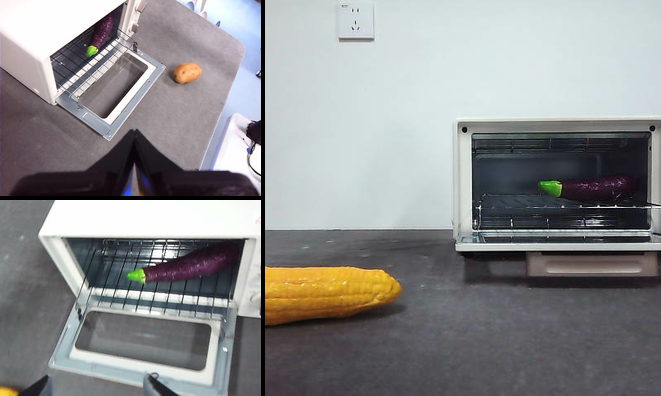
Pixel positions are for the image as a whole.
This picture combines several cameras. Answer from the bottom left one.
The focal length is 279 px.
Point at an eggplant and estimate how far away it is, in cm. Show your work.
Position in the image: (188, 265)
Endpoints: (182, 256), (188, 278)
Span in the image = sqrt((188 - 182)^2 + (278 - 256)^2) = 23 px
Physical span: about 3.5 cm
Depth = focal length * physical span / span in the image = 279 * 3.5 / 23 = 42.5 cm
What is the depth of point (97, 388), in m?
0.496
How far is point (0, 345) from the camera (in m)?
0.596
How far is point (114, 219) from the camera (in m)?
0.389
